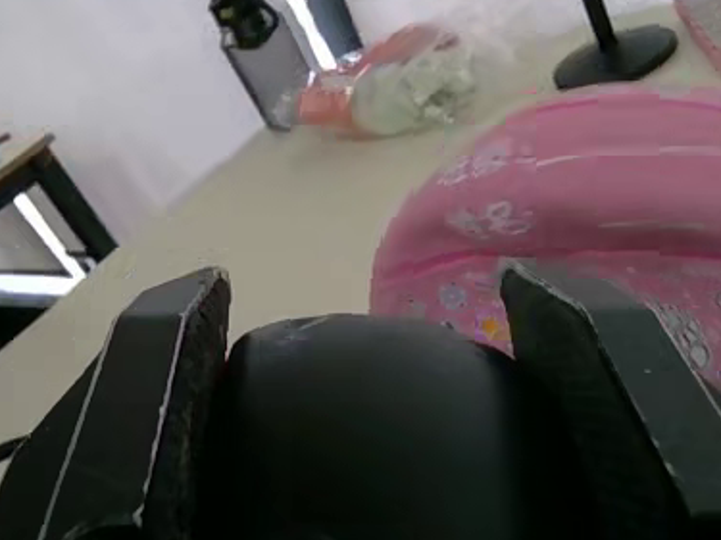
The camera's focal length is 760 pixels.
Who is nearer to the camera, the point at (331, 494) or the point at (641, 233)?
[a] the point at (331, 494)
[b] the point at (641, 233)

[a]

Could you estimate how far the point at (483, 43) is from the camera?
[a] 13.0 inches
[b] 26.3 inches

[b]

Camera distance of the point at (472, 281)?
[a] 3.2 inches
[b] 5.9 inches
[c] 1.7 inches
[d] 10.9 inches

[d]

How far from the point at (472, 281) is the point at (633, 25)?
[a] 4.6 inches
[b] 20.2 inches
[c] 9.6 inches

[b]

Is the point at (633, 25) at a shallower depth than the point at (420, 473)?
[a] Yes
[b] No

[b]

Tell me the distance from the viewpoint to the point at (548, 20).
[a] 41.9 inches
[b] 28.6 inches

[b]

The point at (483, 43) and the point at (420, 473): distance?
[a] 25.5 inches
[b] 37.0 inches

[a]

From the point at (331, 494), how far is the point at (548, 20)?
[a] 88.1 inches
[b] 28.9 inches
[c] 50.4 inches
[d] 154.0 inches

[b]

